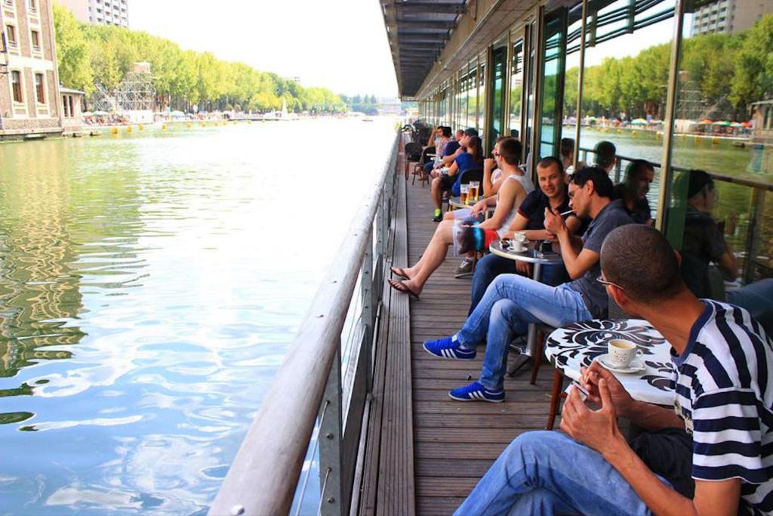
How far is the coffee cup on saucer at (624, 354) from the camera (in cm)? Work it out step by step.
Edges: (607, 354), (636, 354)
Physical size ≈ 9.2 cm
Apparent size = 636 − 607 = 29 px
Focal length ≈ 690 px
Distance from the camera = focal length × physical size ÷ apparent size = 690 × 9.2 ÷ 29 = 218.9 cm
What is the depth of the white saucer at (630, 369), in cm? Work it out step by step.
Edges: (593, 360), (645, 363)
Physical size ≈ 16.8 cm
Apparent size = √((645 − 593)² + (363 − 360)²) = 52 px
Distance from the camera = focal length × physical size ÷ apparent size = 690 × 16.8 ÷ 52 = 222.9 cm
